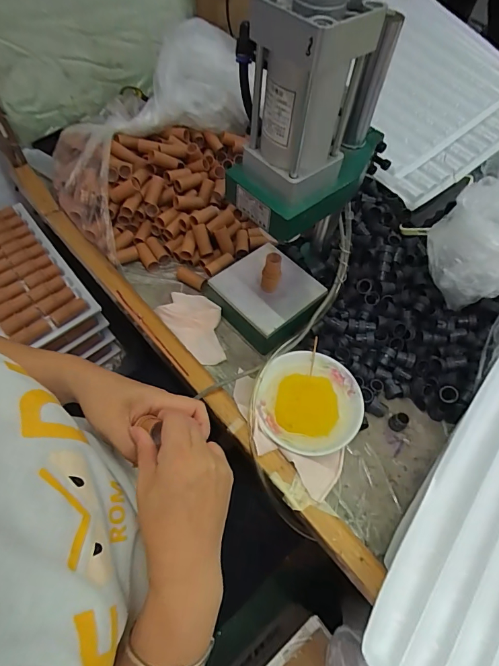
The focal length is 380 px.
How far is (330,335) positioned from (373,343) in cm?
5.9

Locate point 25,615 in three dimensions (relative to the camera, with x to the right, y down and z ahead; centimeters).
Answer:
(-10.9, 13.8, 18.6)

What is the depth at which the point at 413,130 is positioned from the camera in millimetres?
654

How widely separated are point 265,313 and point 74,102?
1.915 ft

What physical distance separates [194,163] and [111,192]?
0.149 meters

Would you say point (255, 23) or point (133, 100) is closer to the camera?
point (255, 23)

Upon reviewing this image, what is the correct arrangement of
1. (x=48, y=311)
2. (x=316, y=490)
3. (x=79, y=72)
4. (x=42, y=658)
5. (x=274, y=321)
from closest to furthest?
(x=42, y=658)
(x=316, y=490)
(x=274, y=321)
(x=48, y=311)
(x=79, y=72)

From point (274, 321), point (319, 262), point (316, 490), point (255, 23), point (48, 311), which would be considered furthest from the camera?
point (48, 311)

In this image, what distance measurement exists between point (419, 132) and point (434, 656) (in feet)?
2.326

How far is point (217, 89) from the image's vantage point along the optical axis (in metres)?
0.661

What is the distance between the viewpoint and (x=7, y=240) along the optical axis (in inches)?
26.59

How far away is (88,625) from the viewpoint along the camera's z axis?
0.210m

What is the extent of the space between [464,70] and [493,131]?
128mm

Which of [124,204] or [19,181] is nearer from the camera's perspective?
[124,204]

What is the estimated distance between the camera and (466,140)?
650 millimetres

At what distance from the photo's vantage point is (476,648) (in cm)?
32.4

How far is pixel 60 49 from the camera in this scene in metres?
0.644

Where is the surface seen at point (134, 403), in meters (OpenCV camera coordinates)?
(-0.105, 0.065, 0.352)

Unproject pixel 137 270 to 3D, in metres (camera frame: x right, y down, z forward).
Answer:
(-0.177, -0.098, 0.604)

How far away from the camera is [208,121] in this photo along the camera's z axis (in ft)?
2.230

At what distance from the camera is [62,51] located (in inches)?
25.50

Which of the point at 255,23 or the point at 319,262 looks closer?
the point at 255,23
